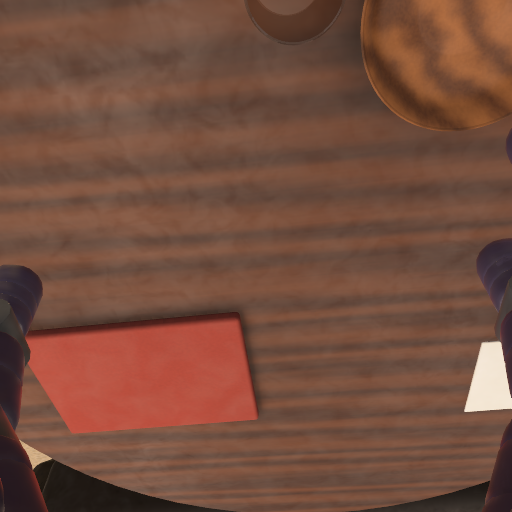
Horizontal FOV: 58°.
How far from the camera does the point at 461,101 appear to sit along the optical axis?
0.412 m

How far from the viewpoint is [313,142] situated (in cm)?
45.3

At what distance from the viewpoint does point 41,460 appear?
5.402 ft

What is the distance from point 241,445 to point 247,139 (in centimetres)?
54.4

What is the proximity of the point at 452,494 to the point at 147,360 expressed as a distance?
0.791 meters

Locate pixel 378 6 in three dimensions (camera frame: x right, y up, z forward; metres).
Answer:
(0.098, 0.200, 0.368)

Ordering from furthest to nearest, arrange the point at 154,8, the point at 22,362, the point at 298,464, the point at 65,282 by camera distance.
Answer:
the point at 298,464 → the point at 65,282 → the point at 154,8 → the point at 22,362

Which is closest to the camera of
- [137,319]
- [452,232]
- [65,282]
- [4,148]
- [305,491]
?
[4,148]

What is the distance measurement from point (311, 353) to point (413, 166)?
0.970ft

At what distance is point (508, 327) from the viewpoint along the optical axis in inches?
5.10

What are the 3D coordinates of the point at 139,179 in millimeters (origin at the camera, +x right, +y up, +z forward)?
(-121, 79, 476)

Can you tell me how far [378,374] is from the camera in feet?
2.188

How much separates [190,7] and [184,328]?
36.3 cm

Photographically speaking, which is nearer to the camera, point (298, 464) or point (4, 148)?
point (4, 148)

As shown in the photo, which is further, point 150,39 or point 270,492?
point 270,492

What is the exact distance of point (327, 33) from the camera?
39.4cm

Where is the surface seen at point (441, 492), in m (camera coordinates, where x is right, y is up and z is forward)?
(0.355, -0.453, 0.879)

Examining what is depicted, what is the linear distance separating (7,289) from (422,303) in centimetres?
52.6

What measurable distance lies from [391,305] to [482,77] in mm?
286

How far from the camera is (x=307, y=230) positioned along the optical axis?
0.515 meters

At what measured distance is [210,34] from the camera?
15.49 inches

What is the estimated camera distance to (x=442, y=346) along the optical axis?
63.2 centimetres

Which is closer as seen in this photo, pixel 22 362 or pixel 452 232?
pixel 22 362
